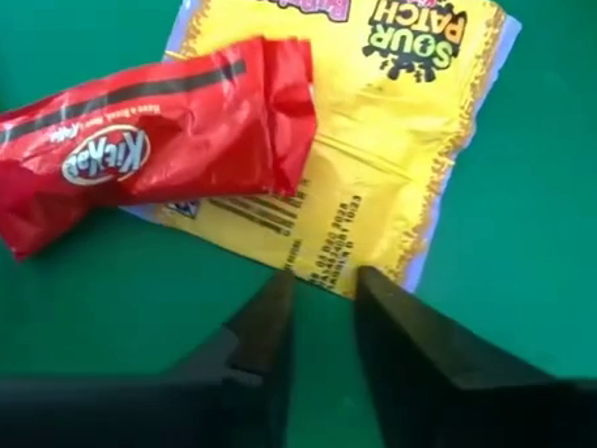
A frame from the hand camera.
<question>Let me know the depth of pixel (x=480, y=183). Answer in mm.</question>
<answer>Approx. 108 millimetres.</answer>
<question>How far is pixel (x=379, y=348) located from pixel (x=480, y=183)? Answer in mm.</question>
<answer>Approx. 51 millimetres.</answer>
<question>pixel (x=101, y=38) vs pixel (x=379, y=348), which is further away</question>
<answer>Pixel (x=101, y=38).</answer>
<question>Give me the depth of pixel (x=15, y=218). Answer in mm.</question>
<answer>Approx. 95 millimetres.</answer>
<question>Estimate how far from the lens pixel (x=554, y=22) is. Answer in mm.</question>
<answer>Approx. 115 millimetres.</answer>
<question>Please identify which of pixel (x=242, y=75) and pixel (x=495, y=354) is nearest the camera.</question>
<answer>Pixel (x=495, y=354).</answer>
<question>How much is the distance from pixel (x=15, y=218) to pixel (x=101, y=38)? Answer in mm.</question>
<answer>Approx. 54 millimetres.</answer>
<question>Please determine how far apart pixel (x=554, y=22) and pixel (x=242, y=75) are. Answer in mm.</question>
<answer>Approx. 88 millimetres.</answer>
